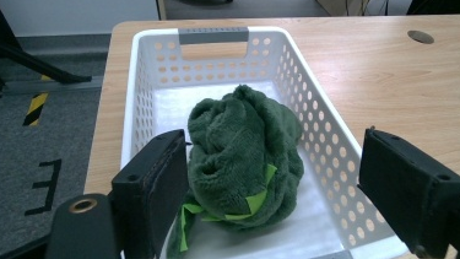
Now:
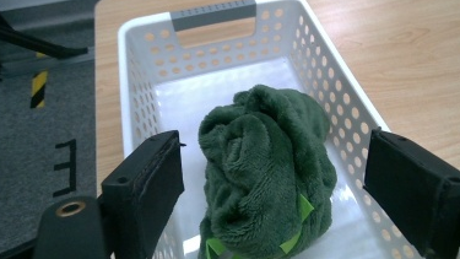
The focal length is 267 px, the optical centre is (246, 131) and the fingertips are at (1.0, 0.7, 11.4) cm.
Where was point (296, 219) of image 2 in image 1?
[261, 177]
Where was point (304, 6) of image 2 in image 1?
[288, 37]
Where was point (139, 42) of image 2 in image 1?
[149, 49]
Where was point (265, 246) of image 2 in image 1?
[233, 194]
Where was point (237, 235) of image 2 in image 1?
[210, 178]
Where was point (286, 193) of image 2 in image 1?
[255, 154]
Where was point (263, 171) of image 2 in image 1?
[238, 133]
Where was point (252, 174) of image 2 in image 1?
[228, 135]
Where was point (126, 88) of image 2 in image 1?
[133, 86]
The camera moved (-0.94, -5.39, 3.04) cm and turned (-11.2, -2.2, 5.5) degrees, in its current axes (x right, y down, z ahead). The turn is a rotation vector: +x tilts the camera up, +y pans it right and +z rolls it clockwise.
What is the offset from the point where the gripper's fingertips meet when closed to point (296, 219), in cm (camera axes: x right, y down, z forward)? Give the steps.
Match in image 1: (261, 177)
Lens distortion: small
Corrected for the turn = (261, 177) rotated by (11.2, 2.2, -5.5) degrees = (273, 122)
Disparity in y = 122 - 219 = -97 px
Pixels from centre = 122 - 131 = -9 px
Depth = (focal length × move down - pixels from centre × move ahead) / disparity = (267 × (-5.39) - (-9) × 3.04) / (-97) = (-1439.13 - (-27.36)) / (-97) = -1411.77 / (-97) = 14.6 cm
Right of the camera = (x - centre x) × depth / focal length = (296 - 246) × 14.6 / 267 = 2.7 cm
Down from the camera = (y - centre y) × depth / focal length = (219 - 131) × 14.6 / 267 = 4.8 cm
Offset = (right, down, depth) - fingertips = (2.7, 4.8, 14.6) - (1.0, 0.7, 11.4) = (1.7, 4.1, 3.2) cm
Would closing now pinch that exact spot? no
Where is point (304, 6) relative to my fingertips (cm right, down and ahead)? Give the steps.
Match in image 1: (288, 37)
Lens distortion: small
Corrected for the turn = (288, 37) rotated by (11.2, 2.2, -5.5) degrees = (290, -32)
Disparity in y = -32 - 6 = -38 px
Pixels from centre = -32 - 131 = -163 px
Depth = (focal length × move down - pixels from centre × move ahead) / disparity = (267 × (-5.39) - (-163) × 3.04) / (-38) = (-1439.13 - (-495.52)) / (-38) = -943.61 / (-38) = 24.8 cm
Right of the camera = (x - centre x) × depth / focal length = (304 - 246) × 24.8 / 267 = 5.4 cm
Down from the camera = (y - centre y) × depth / focal length = (6 - 131) × 24.8 / 267 = -11.6 cm
Offset = (right, down, depth) - fingertips = (5.4, -11.6, 24.8) - (1.0, 0.7, 11.4) = (4.4, -12.3, 13.4) cm
Would closing now pinch that exact spot? no
